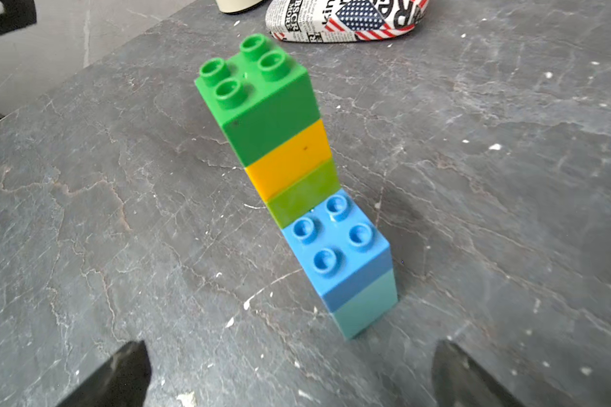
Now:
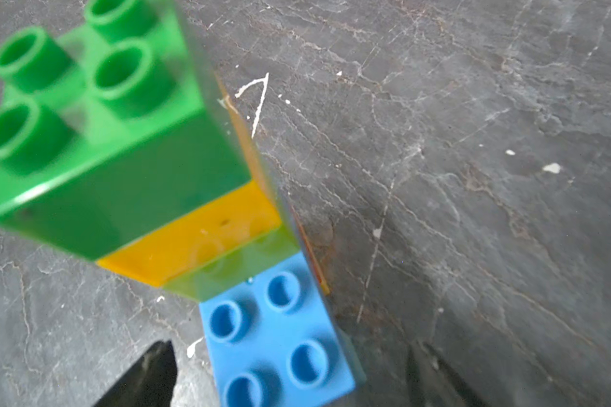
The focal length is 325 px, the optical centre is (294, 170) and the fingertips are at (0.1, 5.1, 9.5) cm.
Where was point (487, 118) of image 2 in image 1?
[447, 121]
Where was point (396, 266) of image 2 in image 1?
[394, 224]
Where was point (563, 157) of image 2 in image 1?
[502, 139]
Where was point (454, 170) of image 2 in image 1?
[428, 157]
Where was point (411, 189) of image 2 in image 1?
[399, 173]
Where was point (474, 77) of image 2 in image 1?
[435, 97]
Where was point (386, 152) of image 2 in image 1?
[378, 153]
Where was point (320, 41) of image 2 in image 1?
[322, 87]
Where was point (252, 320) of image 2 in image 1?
[318, 228]
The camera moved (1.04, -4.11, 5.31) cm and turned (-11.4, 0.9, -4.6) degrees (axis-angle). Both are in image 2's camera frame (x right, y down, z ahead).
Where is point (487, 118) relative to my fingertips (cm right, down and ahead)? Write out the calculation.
Match in image 1: (447, 121)
Lens distortion: small
With the camera's turn undone = (447, 121) rotated by (11.4, -0.9, 4.6) degrees = (454, 66)
Shift in y = 66 − 118 = -52 px
Pixels from centre = 66 − 170 = -104 px
Depth = (focal length × move down − pixels from centre × move ahead) ÷ shift = (325 × (-4.11) − (-104) × 5.31) ÷ (-52) = (-1335.75 − (-552.24)) ÷ (-52) = -783.51 ÷ (-52) = 15.1 cm
Right of the camera ≈ 9.0 cm
Down from the camera ≈ -2.3 cm
From the fingertips = (right, down, depth) − fingertips = (9.0, -2.3, 15.1) − (0.1, 5.1, 9.5) = (8.9, -7.4, 5.6) cm
Is that point where the fingertips would close? no
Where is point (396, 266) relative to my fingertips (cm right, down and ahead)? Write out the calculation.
Match in image 1: (394, 224)
Lens distortion: small
With the camera's turn undone = (394, 224) rotated by (11.4, -0.9, 4.6) degrees = (385, 166)
Shift in y = 166 − 266 = -100 px
Pixels from centre = 166 − 170 = -4 px
Depth = (focal length × move down − pixels from centre × move ahead) ÷ shift = (325 × (-4.11) − (-4) × 5.31) ÷ (-100) = (-1335.75 − (-21.24)) ÷ (-100) = -1314.51 ÷ (-100) = 13.1 cm
Right of the camera ≈ 4.2 cm
Down from the camera ≈ 3.6 cm
From the fingertips = (right, down, depth) − fingertips = (4.2, 3.6, 13.1) − (0.1, 5.1, 9.5) = (4.1, -1.5, 3.6) cm
Is that point where the fingertips would close? no
